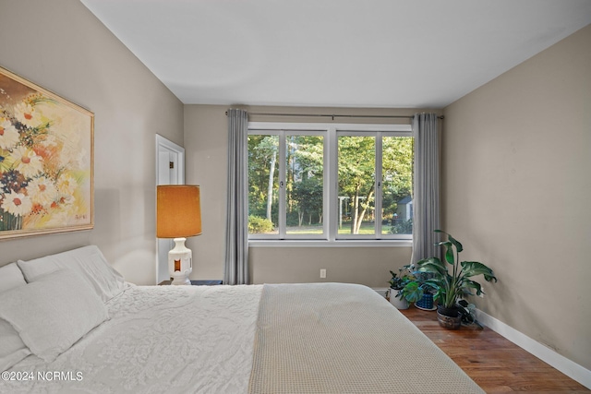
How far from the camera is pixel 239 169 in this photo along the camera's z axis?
3.26 meters

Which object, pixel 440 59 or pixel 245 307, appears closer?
pixel 245 307

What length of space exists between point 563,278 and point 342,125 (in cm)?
260

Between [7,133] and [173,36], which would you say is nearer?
[7,133]

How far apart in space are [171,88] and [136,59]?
0.65m

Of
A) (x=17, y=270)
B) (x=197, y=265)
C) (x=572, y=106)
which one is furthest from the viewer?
(x=197, y=265)

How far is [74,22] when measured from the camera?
5.19 feet

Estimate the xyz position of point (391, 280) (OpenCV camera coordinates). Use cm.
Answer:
(122, 105, 329)

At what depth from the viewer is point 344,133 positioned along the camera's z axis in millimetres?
3578

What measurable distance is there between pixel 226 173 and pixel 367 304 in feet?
7.78

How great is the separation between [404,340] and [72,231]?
191cm

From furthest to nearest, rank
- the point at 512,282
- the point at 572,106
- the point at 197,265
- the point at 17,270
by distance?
the point at 197,265 → the point at 512,282 → the point at 572,106 → the point at 17,270

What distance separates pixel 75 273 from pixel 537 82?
3.58 metres

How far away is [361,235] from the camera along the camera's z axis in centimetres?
359

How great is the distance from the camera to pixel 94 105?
1.76 m

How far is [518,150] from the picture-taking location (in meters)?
2.43

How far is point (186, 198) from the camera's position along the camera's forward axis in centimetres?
221

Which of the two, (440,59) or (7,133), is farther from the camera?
(440,59)

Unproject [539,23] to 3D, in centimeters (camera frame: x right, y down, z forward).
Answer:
(174, -123, 186)

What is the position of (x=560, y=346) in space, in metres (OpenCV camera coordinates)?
(2.09, 1.18, 2.06)

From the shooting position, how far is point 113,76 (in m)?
1.95

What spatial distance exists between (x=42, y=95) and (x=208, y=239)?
2295 millimetres

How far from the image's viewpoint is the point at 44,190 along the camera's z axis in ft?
4.47
